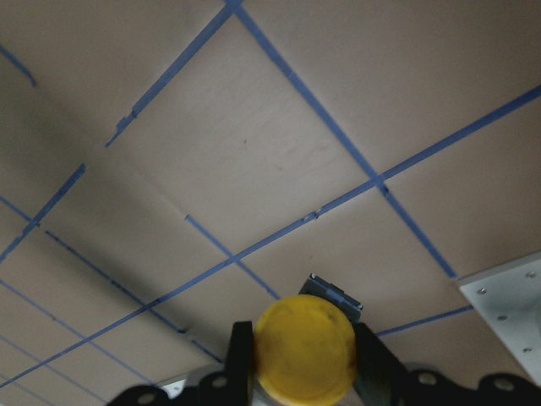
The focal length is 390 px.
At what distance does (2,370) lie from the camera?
107.3 cm

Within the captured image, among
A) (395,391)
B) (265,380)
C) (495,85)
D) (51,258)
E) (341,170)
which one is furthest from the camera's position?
(51,258)

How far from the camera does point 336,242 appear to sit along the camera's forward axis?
1.724 feet

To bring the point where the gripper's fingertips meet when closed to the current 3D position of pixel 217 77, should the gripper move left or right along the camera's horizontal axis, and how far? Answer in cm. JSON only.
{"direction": "left", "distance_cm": 7.0}

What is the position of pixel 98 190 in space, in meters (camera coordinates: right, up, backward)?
(-0.247, 0.018, -0.560)

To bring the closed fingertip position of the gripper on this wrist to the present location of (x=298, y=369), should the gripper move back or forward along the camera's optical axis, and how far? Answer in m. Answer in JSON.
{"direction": "back", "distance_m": 0.019}

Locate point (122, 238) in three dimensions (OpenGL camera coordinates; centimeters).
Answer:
(-23.3, -5.6, -61.4)

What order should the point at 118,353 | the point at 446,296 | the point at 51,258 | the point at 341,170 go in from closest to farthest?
the point at 341,170
the point at 446,296
the point at 51,258
the point at 118,353

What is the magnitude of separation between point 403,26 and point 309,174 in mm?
185

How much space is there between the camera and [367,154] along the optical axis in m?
0.436

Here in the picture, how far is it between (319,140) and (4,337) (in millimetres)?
944

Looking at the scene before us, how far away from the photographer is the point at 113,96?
0.458 meters

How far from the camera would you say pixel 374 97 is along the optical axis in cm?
39.5

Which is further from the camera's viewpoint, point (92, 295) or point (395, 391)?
point (92, 295)

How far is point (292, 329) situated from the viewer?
0.144 metres

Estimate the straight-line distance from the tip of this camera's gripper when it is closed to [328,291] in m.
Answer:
0.033

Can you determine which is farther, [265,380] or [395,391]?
[265,380]

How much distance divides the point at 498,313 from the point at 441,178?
0.235 meters

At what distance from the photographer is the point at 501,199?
1.426ft

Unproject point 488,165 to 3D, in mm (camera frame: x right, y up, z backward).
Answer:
(228, 40, -414)

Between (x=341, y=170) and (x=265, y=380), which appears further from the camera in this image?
(x=341, y=170)

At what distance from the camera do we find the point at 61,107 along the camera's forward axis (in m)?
0.483

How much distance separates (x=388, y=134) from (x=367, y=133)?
0.072ft

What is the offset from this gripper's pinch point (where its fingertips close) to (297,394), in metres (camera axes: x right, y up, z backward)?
(-0.003, -0.010, 0.021)

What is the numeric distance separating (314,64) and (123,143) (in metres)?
0.261

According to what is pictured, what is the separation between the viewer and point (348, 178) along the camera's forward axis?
0.460m

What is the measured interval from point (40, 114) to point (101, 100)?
9.7 cm
